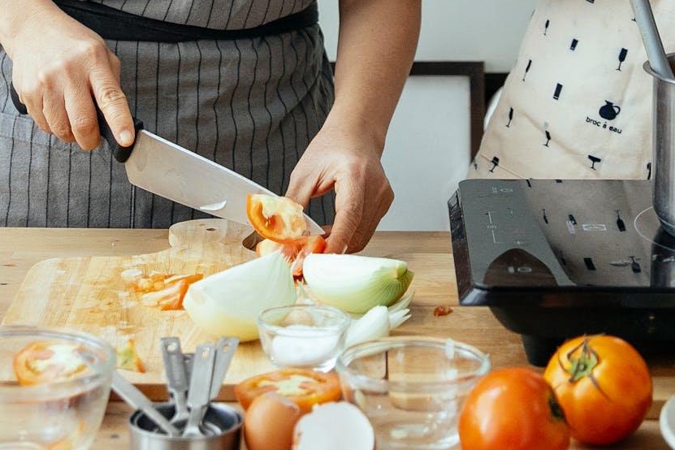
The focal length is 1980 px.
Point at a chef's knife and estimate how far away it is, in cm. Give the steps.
Position in the image: (177, 170)
Edge pixels: (9, 93), (318, 227)
Span in the image = sqrt((318 - 9)^2 + (227 - 93)^2) = 337 px
True span ≈ 26.3 cm
Depth = focal length * true span / span in the image = 1980 * 26.3 / 337 = 154.5 cm
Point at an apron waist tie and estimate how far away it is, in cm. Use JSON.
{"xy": [165, 29], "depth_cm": 171.4}
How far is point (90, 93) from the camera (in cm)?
150.7
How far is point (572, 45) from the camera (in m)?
1.837
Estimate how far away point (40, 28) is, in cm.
154.6
